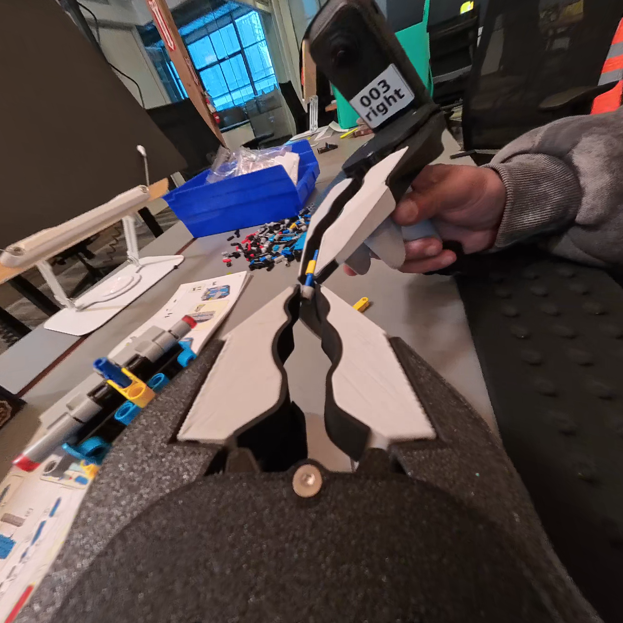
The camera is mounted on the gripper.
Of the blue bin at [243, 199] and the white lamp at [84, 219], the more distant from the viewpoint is the blue bin.
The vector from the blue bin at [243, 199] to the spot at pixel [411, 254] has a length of 16.1 inches.
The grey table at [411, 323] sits 9.4 inches from the camera.
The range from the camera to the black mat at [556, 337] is 6.7 inches.
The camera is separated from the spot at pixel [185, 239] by 24.6 inches.
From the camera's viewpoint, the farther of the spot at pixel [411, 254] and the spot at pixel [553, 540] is the spot at pixel [411, 254].
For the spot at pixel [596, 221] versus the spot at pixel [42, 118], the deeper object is the spot at pixel [42, 118].
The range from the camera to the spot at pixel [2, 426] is 11.3 inches.
